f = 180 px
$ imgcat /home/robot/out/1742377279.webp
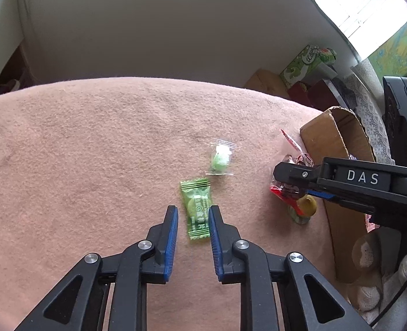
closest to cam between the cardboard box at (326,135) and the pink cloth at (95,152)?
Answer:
The pink cloth
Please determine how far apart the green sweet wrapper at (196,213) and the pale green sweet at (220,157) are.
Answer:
5.0 cm
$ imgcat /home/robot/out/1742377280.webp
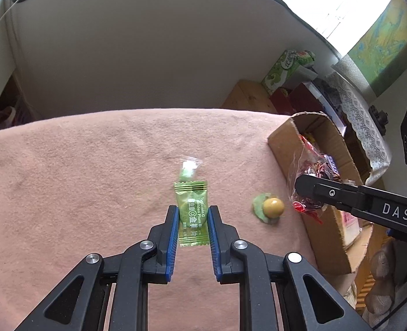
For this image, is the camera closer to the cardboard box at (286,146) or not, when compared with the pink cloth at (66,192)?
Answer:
No
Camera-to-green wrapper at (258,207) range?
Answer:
21.7 cm
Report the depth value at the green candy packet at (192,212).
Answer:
12.2 cm
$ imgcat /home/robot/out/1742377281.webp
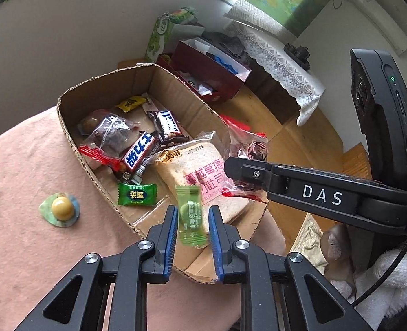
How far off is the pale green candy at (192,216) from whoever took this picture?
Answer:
12.1 cm
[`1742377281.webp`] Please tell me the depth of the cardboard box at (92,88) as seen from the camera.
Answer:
18.4 cm
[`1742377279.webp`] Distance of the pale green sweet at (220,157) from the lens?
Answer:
15.1 cm
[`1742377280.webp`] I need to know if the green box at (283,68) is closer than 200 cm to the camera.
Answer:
Yes
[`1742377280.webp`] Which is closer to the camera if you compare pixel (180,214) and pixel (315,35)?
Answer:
Pixel (180,214)
